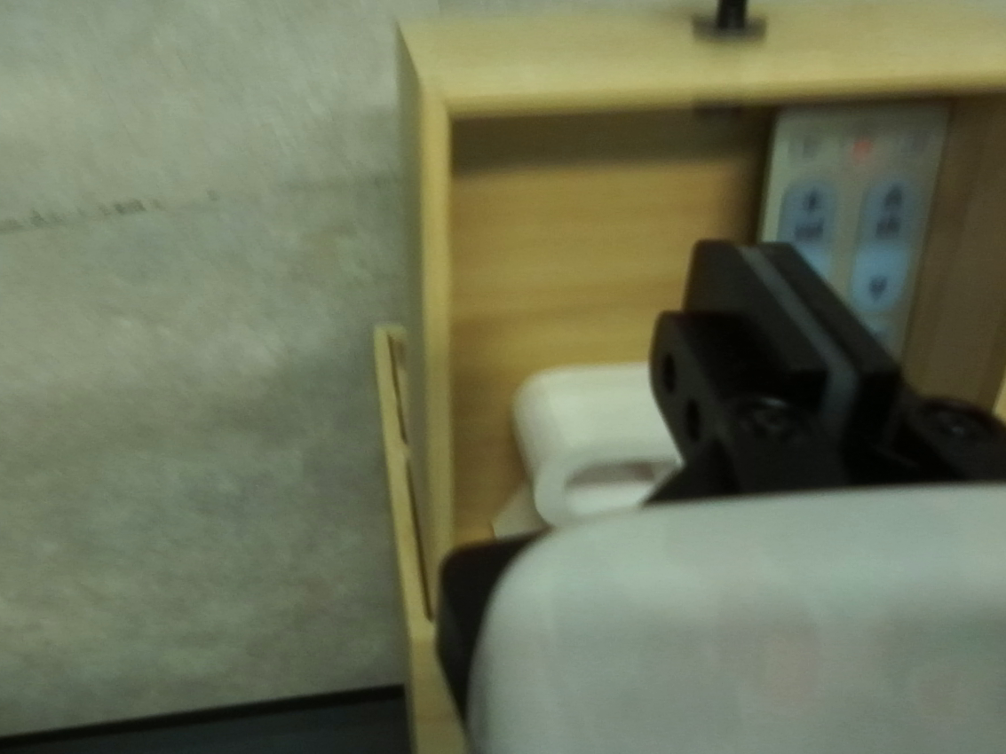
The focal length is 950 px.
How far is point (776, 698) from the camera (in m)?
0.065
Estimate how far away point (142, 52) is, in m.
0.340
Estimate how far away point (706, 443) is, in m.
0.118
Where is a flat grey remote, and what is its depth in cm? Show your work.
Location: (854, 196)
Opposite edges: (762, 197), (925, 230)
Apparent size = sqrt((925 - 762)^2 + (230 - 197)^2) = 166 px
Actual size ≈ 4.9 cm
Depth = focal length * actual size / apparent size = 950 * 4.9 / 166 = 28.0 cm
